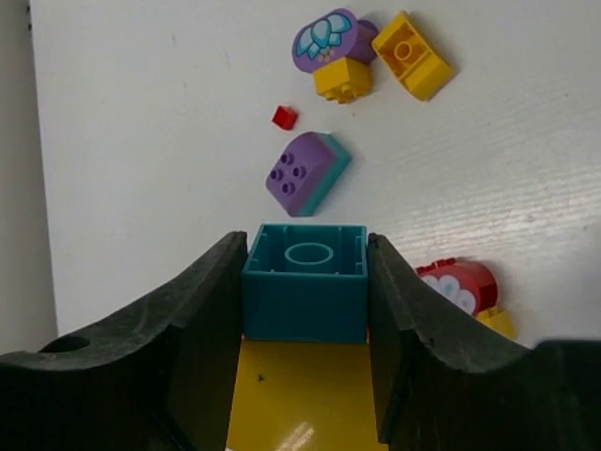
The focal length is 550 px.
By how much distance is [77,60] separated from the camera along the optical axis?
688 mm

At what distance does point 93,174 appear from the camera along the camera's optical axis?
2.176 feet

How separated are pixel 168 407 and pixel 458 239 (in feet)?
1.04

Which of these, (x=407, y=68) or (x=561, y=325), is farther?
(x=407, y=68)

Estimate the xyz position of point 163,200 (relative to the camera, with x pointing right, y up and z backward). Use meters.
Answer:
(-0.143, 0.027, -0.577)

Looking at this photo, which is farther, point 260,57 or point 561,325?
point 260,57

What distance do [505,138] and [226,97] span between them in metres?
0.27

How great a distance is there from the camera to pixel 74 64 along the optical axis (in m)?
0.69

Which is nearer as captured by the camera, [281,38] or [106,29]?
[281,38]

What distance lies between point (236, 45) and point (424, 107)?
211 millimetres

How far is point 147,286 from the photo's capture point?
23.44 inches

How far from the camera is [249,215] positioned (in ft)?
1.63

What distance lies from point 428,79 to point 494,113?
1.99 inches

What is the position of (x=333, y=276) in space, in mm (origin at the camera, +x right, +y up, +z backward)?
(8, -12, -132)

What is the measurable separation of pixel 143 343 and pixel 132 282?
56.0cm

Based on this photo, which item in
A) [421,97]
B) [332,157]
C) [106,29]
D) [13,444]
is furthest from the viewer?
[106,29]

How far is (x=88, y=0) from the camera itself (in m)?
0.67

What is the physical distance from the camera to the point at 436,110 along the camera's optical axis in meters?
0.38

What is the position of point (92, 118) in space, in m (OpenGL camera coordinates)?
(-0.253, 0.131, -0.666)

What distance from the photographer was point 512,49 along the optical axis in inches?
13.47

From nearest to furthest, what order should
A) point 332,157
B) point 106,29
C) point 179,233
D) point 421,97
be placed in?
point 421,97 → point 332,157 → point 179,233 → point 106,29

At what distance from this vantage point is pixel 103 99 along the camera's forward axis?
0.65 meters

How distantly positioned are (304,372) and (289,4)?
0.40m
